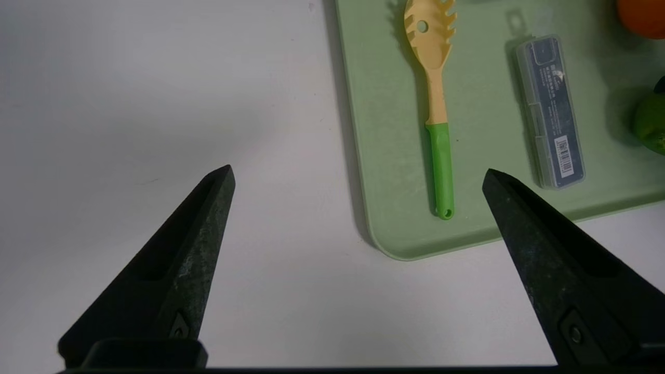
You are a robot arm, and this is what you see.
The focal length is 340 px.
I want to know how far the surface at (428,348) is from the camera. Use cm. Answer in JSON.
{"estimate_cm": 28.8}
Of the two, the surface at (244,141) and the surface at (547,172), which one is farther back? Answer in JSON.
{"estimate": "surface at (547,172)"}
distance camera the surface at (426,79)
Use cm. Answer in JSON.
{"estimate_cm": 25.6}
